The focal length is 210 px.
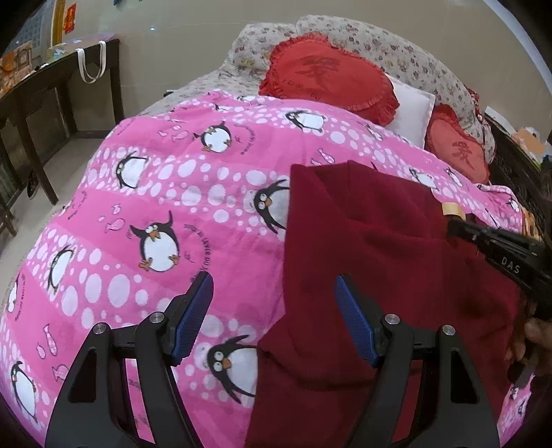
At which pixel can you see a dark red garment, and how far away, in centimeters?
[373,248], 16.4 centimeters

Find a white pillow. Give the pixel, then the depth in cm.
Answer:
[410, 110], 52.5 cm

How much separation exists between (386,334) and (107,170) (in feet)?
1.06

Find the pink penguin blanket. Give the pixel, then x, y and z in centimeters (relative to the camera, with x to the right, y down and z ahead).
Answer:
(179,192), at (-8.8, -3.1, 18.6)

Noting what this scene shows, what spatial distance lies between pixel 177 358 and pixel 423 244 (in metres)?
0.22

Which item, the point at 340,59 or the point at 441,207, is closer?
the point at 441,207

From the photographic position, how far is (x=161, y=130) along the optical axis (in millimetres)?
221

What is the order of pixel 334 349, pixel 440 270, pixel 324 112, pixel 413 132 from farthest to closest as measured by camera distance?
pixel 413 132, pixel 324 112, pixel 440 270, pixel 334 349

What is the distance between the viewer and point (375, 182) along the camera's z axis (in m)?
0.18

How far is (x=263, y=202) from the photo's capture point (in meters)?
0.19

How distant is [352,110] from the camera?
48.5cm

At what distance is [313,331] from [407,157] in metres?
0.31

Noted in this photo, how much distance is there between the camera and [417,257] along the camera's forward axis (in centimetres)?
16.5

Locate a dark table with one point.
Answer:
(41, 96)

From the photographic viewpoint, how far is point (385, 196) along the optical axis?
18.2 centimetres

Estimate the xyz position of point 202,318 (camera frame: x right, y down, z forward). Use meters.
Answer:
(-0.035, 0.046, 0.094)

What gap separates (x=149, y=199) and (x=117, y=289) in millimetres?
93

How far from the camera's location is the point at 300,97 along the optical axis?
511 millimetres

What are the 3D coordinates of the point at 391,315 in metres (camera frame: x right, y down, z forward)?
(0.049, 0.037, 0.072)

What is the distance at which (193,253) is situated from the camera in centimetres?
15.9

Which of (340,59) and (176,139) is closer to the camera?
(176,139)
